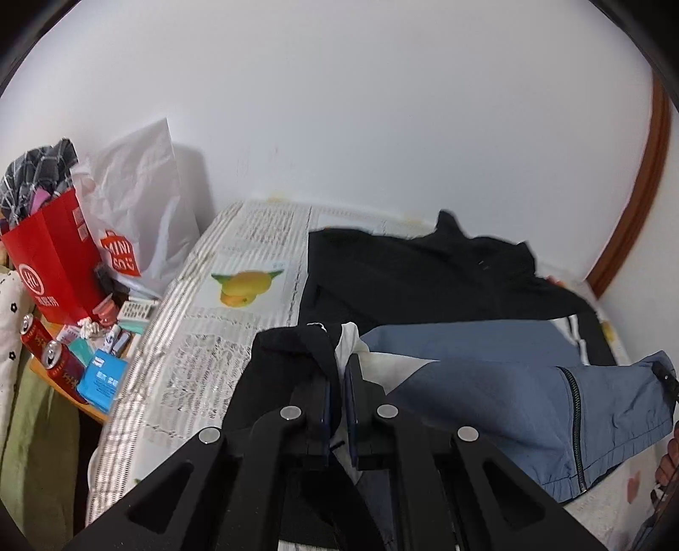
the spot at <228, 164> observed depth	39.1 cm
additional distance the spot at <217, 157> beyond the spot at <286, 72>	9.5 cm
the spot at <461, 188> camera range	40.9 cm
